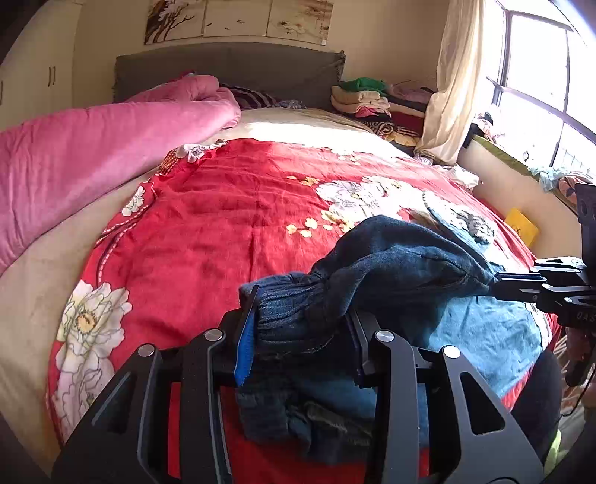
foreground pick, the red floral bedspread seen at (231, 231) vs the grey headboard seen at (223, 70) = the red floral bedspread
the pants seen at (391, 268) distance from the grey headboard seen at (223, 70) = 204.8 cm
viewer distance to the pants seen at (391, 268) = 10.8 cm
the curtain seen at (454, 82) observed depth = 120.3 cm
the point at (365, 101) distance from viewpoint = 150.6 cm
